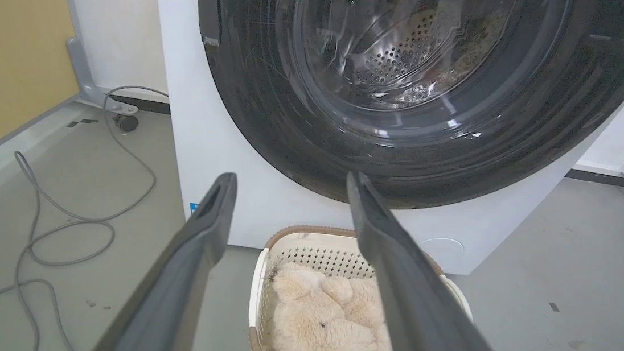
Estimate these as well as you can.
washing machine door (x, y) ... (419,137)
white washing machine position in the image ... (209,153)
